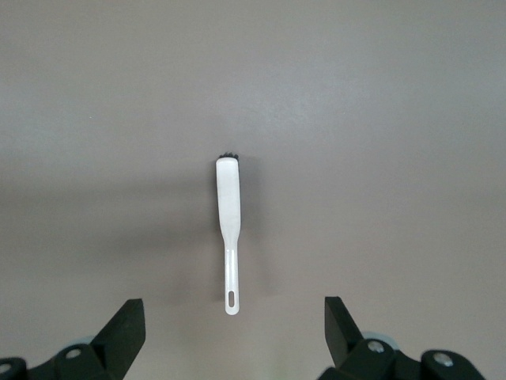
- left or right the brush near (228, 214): Left.
